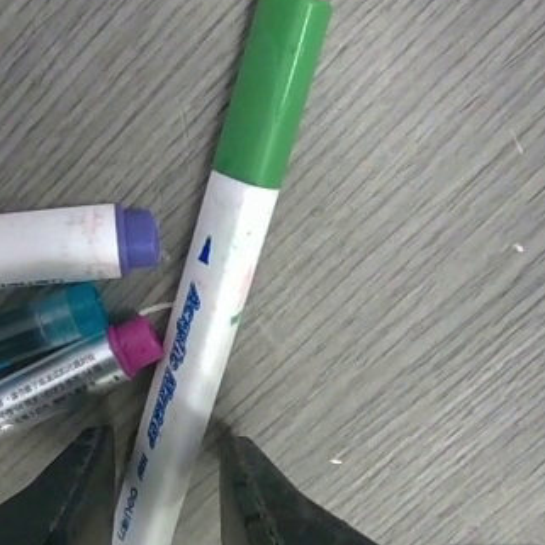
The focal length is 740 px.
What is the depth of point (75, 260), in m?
0.13
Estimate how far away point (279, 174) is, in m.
0.12
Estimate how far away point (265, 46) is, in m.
0.12
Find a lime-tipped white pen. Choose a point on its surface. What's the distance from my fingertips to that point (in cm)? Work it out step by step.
Where the fingertips would meet: at (164, 447), depth ≈ 14.9 cm
Lime-tipped white pen: at (284, 36), depth ≈ 11.7 cm
Ahead = object depth - fingertip depth = 11.7 - 14.9 = -3.2 cm
Right of the fingertips ≈ 2.0 cm
Down from the fingertips ≈ -6.9 cm
Distance = sqrt(ahead^2 + right^2 + down^2) = sqrt((-3.2)^2 + 2.0^2 + (-6.9)^2) = 7.9 cm
